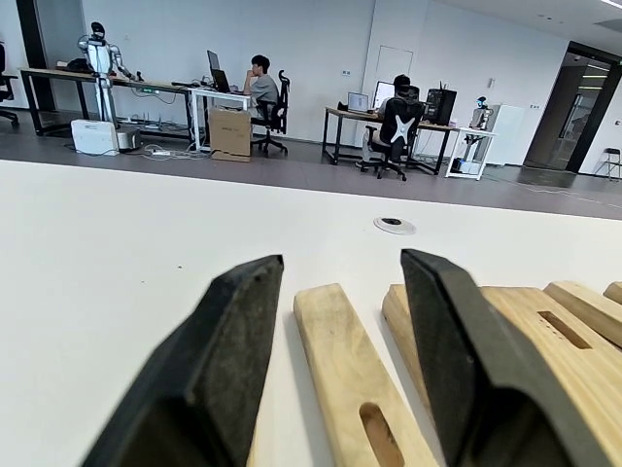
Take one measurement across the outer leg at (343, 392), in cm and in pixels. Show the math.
Actual size ≈ 3.9 cm
Edge pixels: (319, 405), (386, 370)
Size in pixels = √((386 − 319)² + (405 − 370)²) = 76 px
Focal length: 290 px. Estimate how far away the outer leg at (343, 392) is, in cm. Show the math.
Depth = focal length × actual size ÷ size in pixels = 290 × 3.9 ÷ 76 = 14.9 cm
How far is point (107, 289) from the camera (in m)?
0.220
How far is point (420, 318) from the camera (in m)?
0.080
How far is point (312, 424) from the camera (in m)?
0.151
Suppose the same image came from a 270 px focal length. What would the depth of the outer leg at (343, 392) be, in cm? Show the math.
Depth = focal length × actual size ÷ size in pixels = 270 × 3.9 ÷ 76 = 13.9 cm
